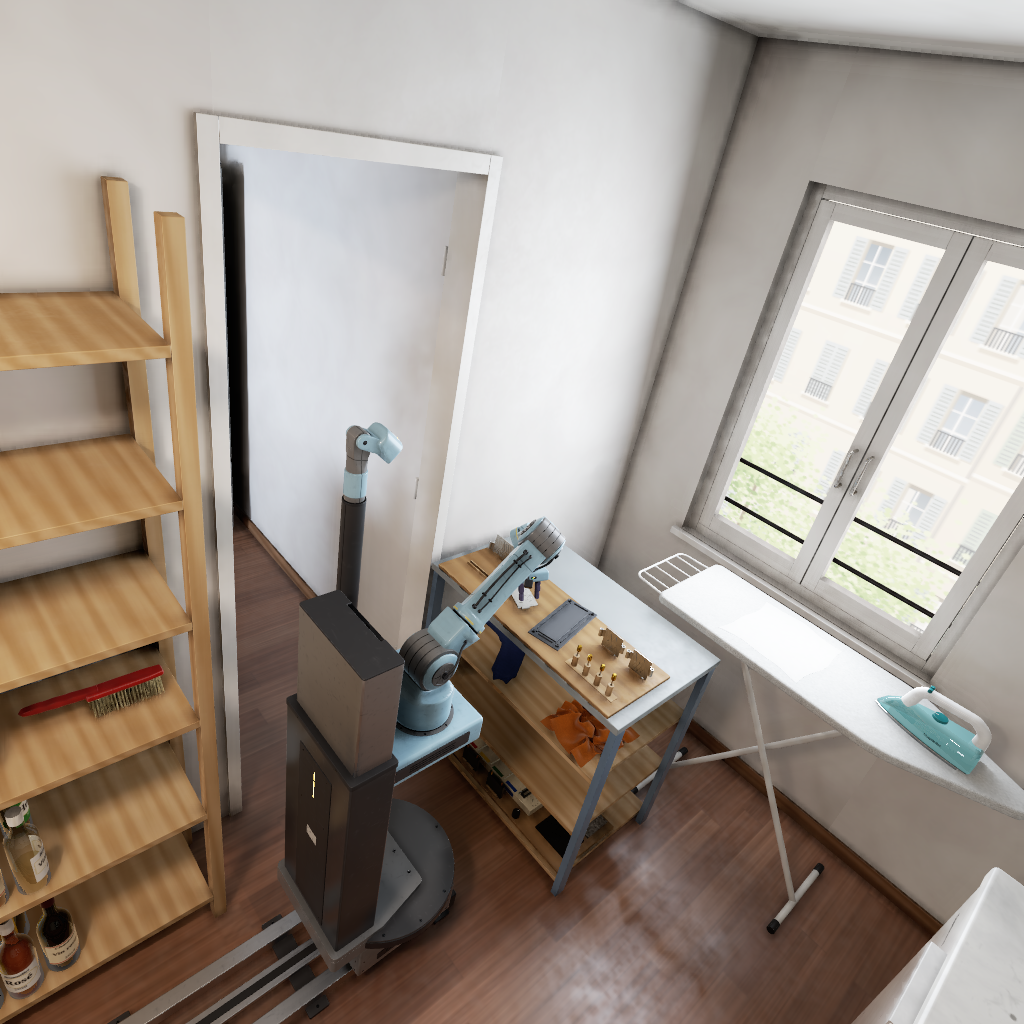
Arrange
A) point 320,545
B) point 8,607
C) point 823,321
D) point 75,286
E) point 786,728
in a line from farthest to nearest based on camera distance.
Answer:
point 823,321 → point 320,545 → point 786,728 → point 8,607 → point 75,286

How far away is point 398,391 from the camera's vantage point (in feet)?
7.575

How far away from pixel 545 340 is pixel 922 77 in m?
1.232

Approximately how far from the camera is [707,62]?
6.681 ft

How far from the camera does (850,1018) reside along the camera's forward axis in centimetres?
209.3

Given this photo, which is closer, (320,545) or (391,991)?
(391,991)

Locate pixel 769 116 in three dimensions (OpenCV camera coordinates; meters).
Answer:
(0.817, -1.255, 2.159)

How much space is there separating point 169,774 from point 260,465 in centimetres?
181.7

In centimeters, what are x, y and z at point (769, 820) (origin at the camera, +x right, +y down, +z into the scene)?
(100.8, 120.8, 266.4)

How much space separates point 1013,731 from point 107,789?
257.4 centimetres

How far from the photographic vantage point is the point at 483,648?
2381mm

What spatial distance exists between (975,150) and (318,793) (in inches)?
91.49

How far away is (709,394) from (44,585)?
213.3cm

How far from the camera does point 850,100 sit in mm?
1984

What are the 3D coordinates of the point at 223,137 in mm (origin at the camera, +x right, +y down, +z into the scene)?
(-542, -704, 1279)

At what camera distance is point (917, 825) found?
233.3 centimetres

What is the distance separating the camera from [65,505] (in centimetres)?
119.6

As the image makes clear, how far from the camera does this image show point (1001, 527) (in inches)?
77.97

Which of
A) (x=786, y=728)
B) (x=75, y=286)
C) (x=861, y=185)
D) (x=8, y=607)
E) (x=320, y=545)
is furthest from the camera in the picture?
(x=320, y=545)

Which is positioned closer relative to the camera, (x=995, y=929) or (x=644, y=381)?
(x=995, y=929)

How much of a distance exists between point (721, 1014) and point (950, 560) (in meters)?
3.887

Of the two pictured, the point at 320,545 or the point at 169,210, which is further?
the point at 320,545

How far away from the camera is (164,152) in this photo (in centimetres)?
123.9
